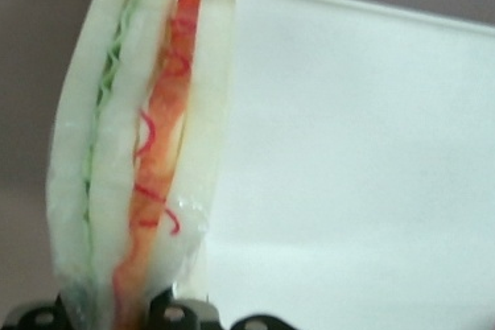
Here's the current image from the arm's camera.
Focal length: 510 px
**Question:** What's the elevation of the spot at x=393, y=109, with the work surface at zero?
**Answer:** 0.000 metres

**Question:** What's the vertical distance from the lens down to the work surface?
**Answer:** 0.261 metres

